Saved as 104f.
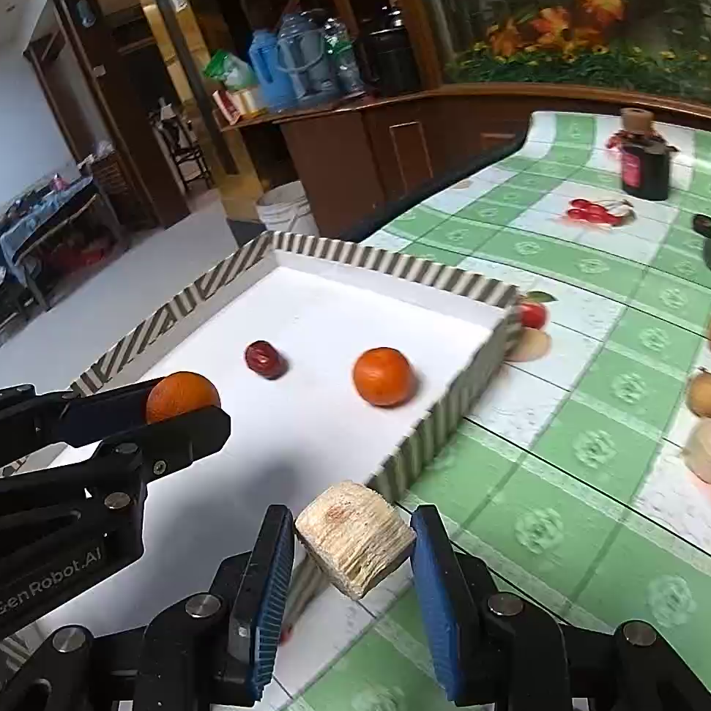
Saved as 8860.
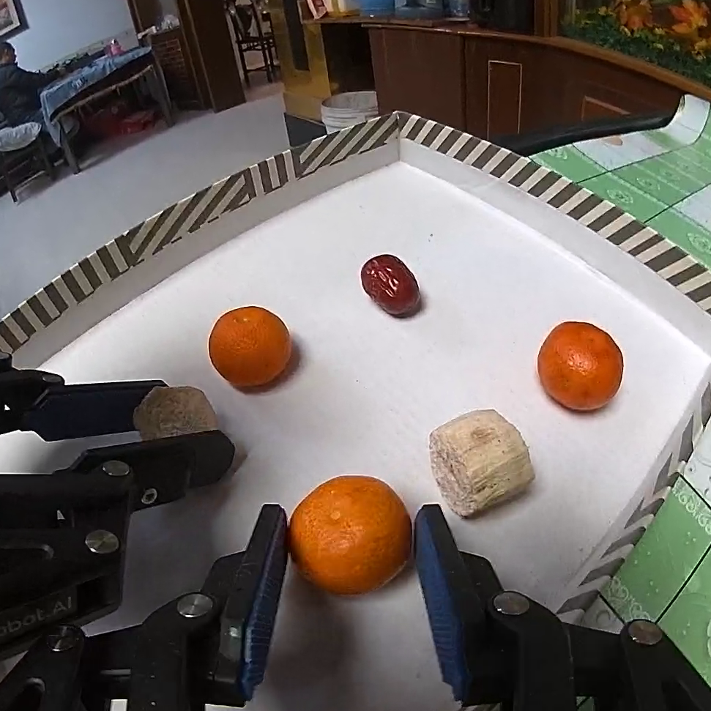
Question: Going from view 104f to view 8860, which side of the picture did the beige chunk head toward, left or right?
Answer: right

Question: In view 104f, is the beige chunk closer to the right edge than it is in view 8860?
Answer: no

